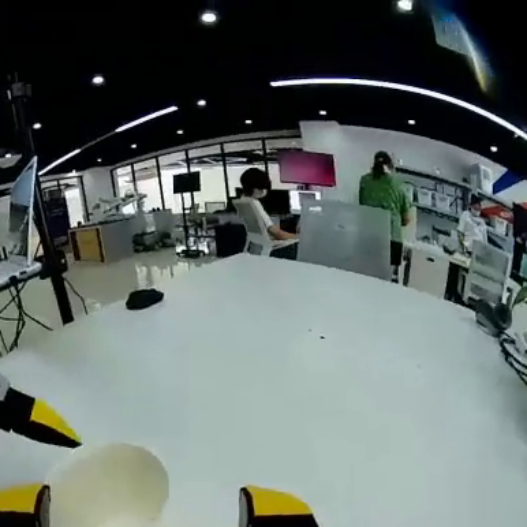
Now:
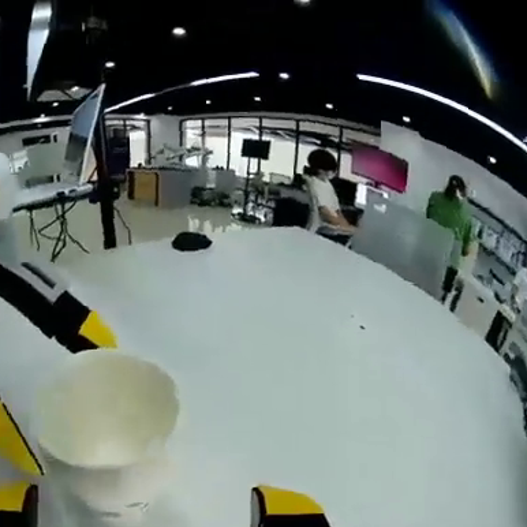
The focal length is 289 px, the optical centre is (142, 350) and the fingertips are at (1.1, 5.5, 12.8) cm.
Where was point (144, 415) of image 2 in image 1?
[139, 491]
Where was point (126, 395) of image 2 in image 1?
[121, 479]
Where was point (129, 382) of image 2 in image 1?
[121, 469]
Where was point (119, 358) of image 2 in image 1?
[107, 451]
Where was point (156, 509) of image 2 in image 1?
out of view
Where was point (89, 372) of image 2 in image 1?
[86, 469]
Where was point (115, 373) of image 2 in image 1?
[107, 465]
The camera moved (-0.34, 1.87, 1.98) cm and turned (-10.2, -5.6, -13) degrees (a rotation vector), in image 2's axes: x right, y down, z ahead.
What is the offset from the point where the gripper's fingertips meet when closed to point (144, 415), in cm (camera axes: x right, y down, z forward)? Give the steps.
Same point in image 1: (139, 491)
Lens distortion: too large to triangulate
Depth ≈ 15.0 cm
Right of the camera = (x - centre x) * depth / focal length = (144 - 142) * 15.0 / 289 = 0.1 cm
Down from the camera = (y - centre y) * depth / focal length = (415 - 350) * 15.0 / 289 = 3.4 cm
Offset = (right, down, depth) - fingertips = (0.1, 3.4, 15.0) - (1.1, 5.5, 12.8) = (-1.0, -2.1, 2.2) cm
Between the fingers? no
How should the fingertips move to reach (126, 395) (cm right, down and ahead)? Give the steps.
Same point in image 1: (121, 479)
Lens distortion: too large to triangulate
Depth ≈ 15.7 cm
Right of the camera = (x - centre x) * depth / focal length = (126 - 142) * 15.7 / 289 = -0.9 cm
Down from the camera = (y - centre y) * depth / focal length = (395 - 350) * 15.7 / 289 = 2.4 cm
Offset = (right, down, depth) - fingertips = (-0.9, 2.4, 15.7) - (1.1, 5.5, 12.8) = (-2.0, -3.1, 2.9) cm
Between the fingers? no
